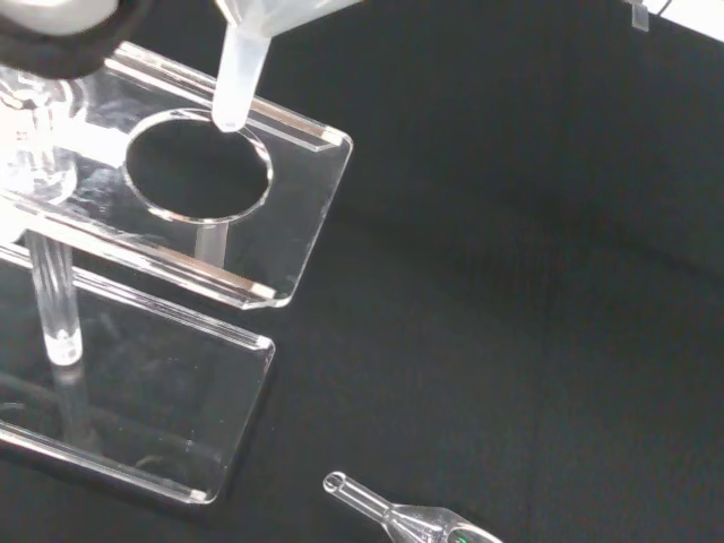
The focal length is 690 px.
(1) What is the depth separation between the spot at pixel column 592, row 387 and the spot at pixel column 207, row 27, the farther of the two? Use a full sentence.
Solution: From the camera, the spot at pixel column 207, row 27 is more distant than the spot at pixel column 592, row 387 by 3.1 inches.
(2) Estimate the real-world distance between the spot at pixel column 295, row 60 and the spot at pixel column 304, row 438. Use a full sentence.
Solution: A straight line from the spot at pixel column 295, row 60 to the spot at pixel column 304, row 438 would be 11.9 inches long.
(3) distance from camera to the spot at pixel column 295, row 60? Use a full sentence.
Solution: Judging by eye, the spot at pixel column 295, row 60 is 21.1 inches from the camera.
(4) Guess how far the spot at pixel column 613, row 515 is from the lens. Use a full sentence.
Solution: The range from the camera to the spot at pixel column 613, row 515 is 15.9 inches.
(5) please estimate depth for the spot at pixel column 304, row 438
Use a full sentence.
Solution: From the lens, the spot at pixel column 304, row 438 is about 14.8 inches away.
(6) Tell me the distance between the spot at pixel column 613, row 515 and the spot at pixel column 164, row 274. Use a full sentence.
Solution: From the spot at pixel column 613, row 515 to the spot at pixel column 164, row 274 it is 12.4 inches.
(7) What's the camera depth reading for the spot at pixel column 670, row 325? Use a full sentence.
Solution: The distance from the camera to the spot at pixel column 670, row 325 is 19.5 inches.
